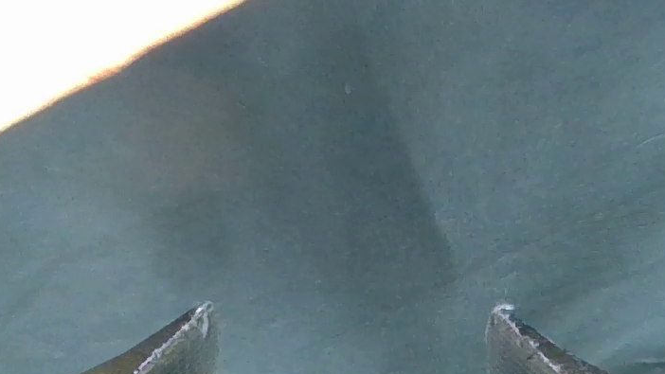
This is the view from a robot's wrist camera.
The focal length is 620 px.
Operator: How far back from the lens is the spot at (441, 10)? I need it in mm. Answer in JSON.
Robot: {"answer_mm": 140}
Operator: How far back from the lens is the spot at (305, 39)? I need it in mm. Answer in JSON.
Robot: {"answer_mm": 145}
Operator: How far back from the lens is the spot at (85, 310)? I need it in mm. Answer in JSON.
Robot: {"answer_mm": 181}
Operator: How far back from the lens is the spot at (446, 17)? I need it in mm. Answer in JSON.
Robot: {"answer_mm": 141}
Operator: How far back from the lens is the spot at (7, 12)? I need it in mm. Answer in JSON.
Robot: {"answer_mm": 145}
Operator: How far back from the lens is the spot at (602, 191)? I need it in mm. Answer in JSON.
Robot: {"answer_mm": 156}
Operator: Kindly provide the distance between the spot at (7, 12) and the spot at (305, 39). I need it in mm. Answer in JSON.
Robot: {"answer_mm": 68}
